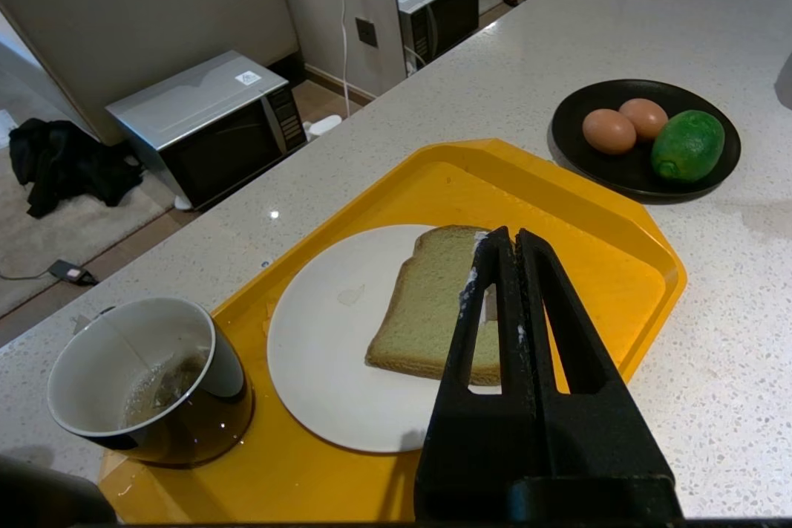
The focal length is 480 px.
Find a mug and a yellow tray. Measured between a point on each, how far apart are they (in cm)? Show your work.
Mug: pixel (148, 379), depth ~ 32.9 cm
Yellow tray: pixel (609, 238), depth ~ 45.8 cm
Offset in the image plane ~ 37.0 cm
Depth offset = 45.8 - 32.9 = 12.9 cm
Total distance = sqrt(offset in the image plane**2 + depth offset**2) = sqrt(37.0**2 + 12.9**2) = 39.2 cm
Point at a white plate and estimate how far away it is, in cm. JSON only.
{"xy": [327, 342], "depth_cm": 38.5}
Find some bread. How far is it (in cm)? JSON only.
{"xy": [430, 305], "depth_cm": 38.6}
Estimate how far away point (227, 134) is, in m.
1.587
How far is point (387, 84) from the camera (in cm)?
186.6
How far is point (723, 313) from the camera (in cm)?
41.1
